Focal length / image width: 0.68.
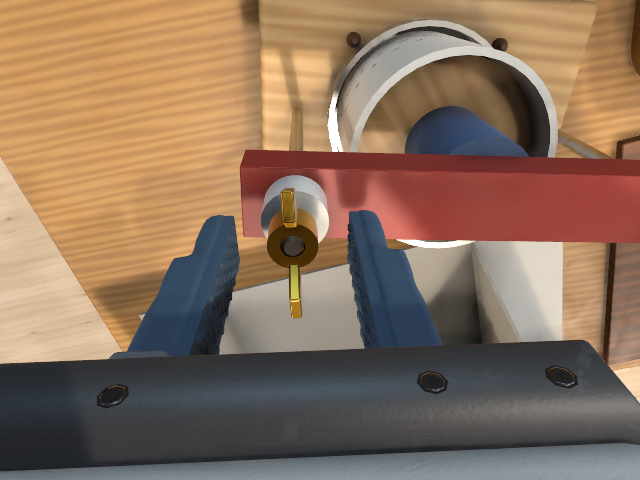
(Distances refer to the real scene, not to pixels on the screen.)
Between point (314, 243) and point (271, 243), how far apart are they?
15mm

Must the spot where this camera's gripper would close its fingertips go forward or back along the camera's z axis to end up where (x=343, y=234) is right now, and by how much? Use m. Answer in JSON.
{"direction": "forward", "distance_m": 0.027}

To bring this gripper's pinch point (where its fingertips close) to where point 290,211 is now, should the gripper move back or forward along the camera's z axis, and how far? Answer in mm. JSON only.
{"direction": "back", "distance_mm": 28}

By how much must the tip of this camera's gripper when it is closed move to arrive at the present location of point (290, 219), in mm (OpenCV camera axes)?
(1, -5, -27)

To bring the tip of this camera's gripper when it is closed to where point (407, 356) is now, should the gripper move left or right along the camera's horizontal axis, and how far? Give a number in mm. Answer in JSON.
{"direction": "right", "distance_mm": 25}

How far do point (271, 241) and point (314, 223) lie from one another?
1.8 centimetres

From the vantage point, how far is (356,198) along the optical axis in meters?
0.182

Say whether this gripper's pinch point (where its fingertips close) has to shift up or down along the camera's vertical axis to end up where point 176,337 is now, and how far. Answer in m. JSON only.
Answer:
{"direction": "down", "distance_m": 0.023}

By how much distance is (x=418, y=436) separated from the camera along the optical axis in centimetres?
6.1

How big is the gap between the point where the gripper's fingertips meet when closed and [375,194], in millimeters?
41

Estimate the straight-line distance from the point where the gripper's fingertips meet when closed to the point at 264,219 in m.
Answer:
0.013

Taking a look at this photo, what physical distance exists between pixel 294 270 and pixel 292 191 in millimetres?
34

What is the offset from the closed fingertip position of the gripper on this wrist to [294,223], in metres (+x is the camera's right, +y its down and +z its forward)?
(0.002, -0.004, -0.023)

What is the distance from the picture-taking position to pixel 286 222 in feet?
0.449

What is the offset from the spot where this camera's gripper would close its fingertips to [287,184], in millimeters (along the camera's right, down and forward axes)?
(-2, -20, 5)

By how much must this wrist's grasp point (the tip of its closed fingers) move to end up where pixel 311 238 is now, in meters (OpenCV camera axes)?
(0.007, 0.001, -0.011)

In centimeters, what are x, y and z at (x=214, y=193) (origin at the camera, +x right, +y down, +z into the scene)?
(-9.2, -4.1, 38.5)

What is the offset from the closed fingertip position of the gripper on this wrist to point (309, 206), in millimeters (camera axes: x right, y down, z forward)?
(6, -11, 2)

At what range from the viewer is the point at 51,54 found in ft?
1.070

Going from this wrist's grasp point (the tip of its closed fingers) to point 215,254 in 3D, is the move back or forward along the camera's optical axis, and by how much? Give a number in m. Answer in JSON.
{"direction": "back", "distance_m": 0.030}
